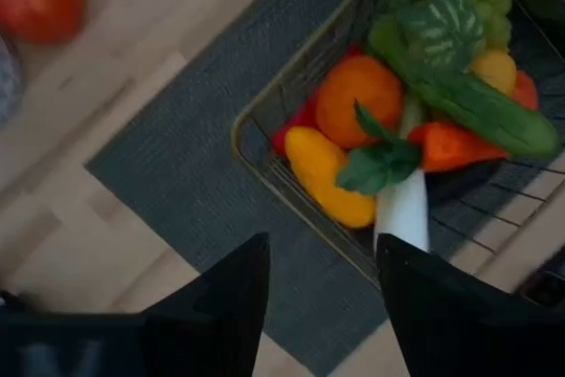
Q1. Please give the horizontal and the vertical move that line up the jaws with the cucumber at x=481, y=105. Answer in cm.
A1. right 11.9 cm / up 3.2 cm

Q2. How far apart sideways are the gripper tips and the orange at x=369, y=93, and in what direction, in cm?
A2. right 4.7 cm

Q3. How far ahead of the fingertips is the cucumber at x=481, y=105, measured along the gripper's pointing direction, in cm?
A3. 14.4 cm

